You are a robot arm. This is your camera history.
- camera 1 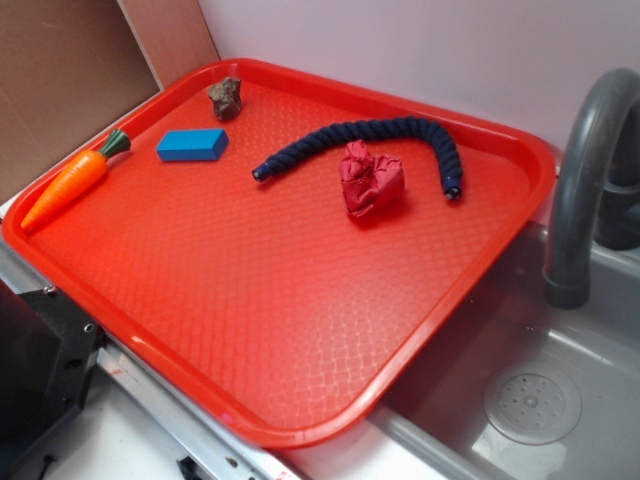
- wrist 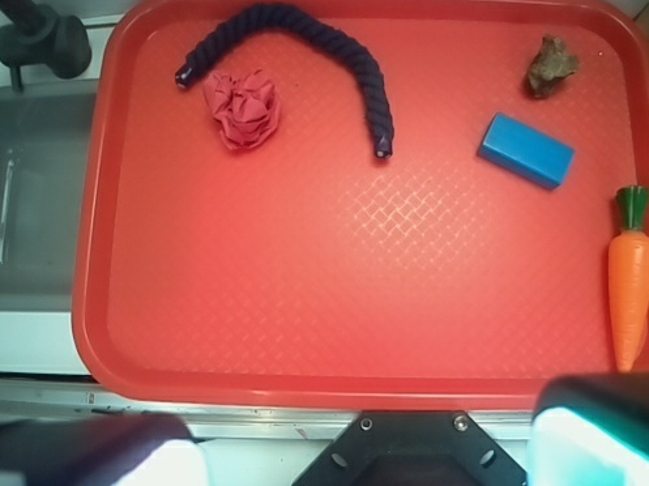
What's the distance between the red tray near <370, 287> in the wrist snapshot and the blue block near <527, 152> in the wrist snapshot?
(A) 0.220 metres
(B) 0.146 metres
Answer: B
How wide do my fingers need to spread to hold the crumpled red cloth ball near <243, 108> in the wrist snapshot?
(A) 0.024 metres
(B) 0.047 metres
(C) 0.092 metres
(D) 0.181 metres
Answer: B
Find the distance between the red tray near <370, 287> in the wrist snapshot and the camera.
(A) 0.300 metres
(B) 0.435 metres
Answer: A
